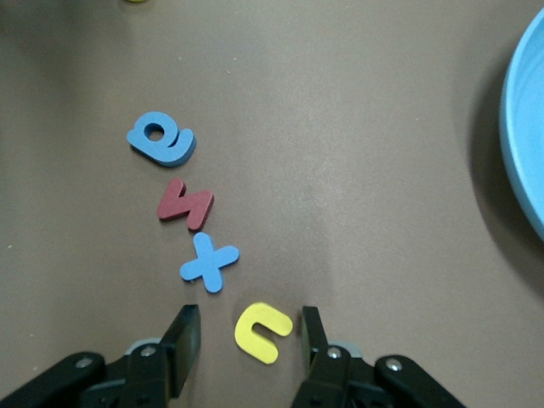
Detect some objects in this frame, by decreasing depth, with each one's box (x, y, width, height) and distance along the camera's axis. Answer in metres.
- blue bowl: [500, 9, 44, 232]; 0.177 m
- red letter: [157, 178, 57, 53]; 0.168 m
- blue plus-shaped piece: [180, 232, 60, 61]; 0.162 m
- yellow letter: [235, 303, 58, 62]; 0.154 m

